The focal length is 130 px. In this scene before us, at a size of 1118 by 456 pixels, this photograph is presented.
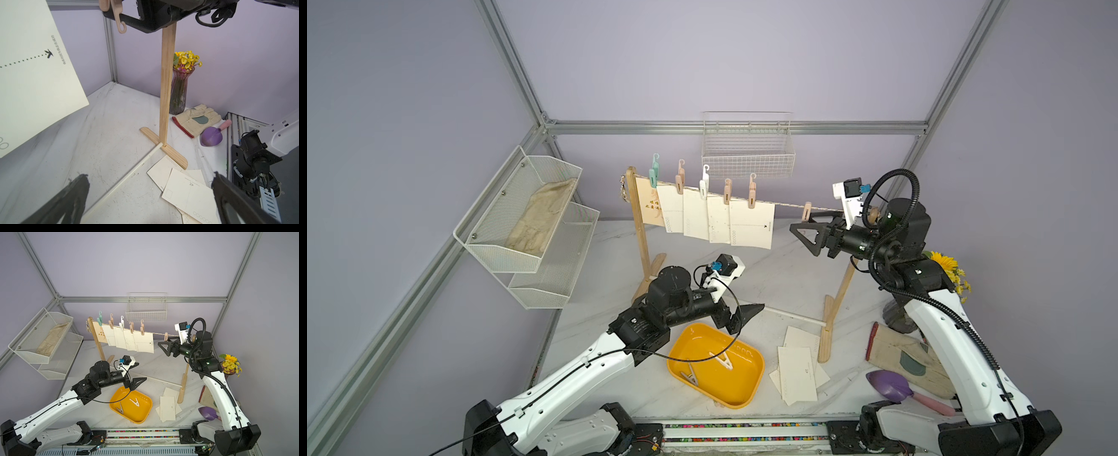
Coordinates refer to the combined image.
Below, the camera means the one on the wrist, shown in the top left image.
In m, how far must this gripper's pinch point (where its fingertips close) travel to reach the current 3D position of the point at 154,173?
0.342

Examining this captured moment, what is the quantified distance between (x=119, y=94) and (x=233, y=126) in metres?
0.607

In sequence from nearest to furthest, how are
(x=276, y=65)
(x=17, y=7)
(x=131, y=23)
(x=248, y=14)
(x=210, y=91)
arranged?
(x=17, y=7), (x=131, y=23), (x=248, y=14), (x=276, y=65), (x=210, y=91)

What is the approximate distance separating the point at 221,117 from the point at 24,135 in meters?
0.774

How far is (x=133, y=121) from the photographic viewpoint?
577 millimetres

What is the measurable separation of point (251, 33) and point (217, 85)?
0.222 m

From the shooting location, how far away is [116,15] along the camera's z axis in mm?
186

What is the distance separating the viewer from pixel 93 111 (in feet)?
1.997

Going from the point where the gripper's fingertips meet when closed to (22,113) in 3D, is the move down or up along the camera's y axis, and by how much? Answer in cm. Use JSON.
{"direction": "up", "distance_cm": 4.7}

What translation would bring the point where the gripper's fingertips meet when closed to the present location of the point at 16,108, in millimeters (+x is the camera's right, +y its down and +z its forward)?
(-141, -53, 39)

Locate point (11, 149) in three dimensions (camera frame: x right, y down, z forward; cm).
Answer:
(-14.9, 3.8, 14.1)

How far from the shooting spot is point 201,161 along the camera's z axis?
45.0 cm

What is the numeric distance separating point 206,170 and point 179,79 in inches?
13.46

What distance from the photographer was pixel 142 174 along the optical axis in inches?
15.99

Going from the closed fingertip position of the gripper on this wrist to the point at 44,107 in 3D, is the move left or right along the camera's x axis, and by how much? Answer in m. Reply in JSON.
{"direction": "left", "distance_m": 0.127}

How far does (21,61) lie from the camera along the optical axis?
12.9 cm

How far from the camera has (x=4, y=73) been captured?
0.122 m

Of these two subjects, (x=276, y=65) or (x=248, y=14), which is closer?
(x=248, y=14)

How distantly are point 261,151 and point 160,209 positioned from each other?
306mm

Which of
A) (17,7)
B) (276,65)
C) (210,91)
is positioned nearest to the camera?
(17,7)

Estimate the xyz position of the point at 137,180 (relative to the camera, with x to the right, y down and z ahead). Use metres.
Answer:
(-0.038, 0.199, 0.392)

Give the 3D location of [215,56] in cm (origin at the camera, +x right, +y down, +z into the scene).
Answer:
(29.7, -23.4, 55.2)

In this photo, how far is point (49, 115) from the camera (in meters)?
0.160

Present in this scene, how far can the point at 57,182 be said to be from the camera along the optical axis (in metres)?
0.378

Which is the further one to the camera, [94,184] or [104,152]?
[104,152]

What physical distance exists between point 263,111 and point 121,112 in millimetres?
682

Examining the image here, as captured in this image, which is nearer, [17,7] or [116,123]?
[17,7]
